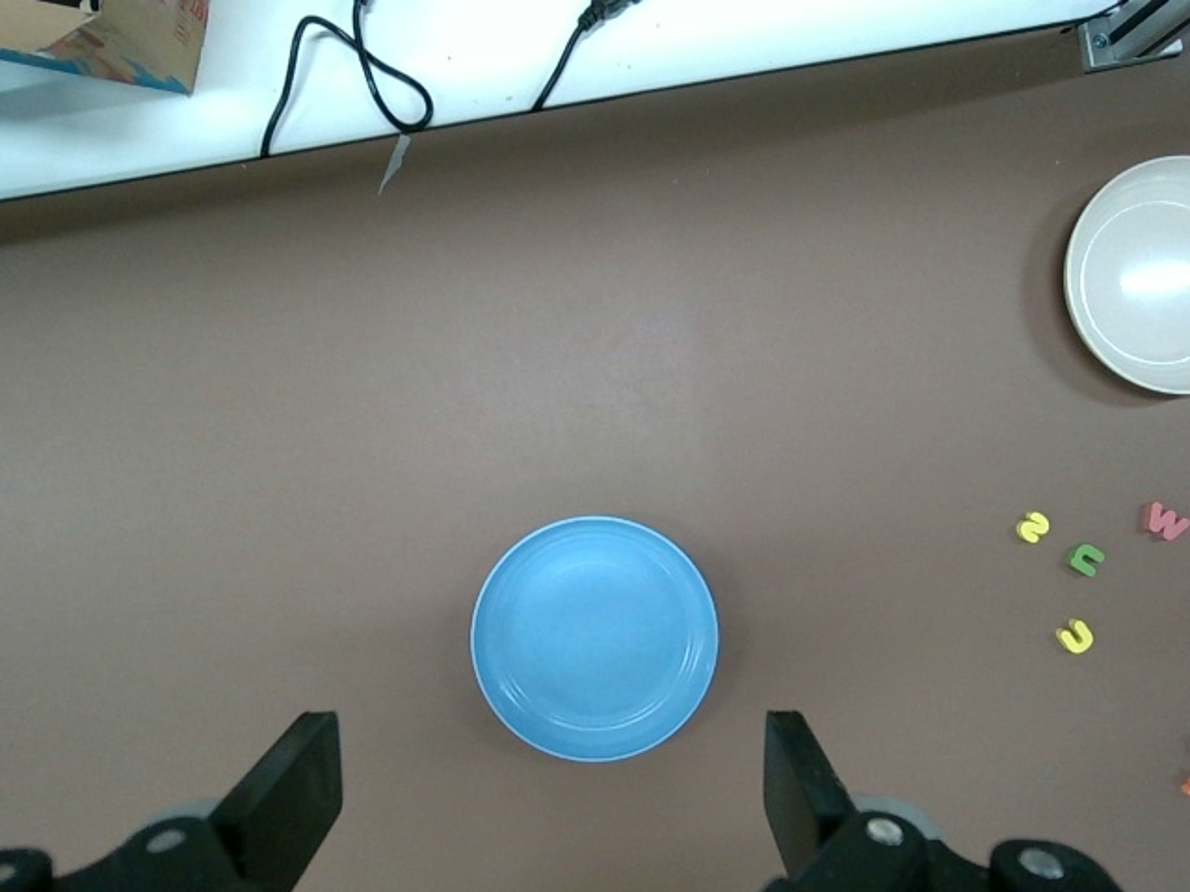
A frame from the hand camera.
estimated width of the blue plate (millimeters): 198
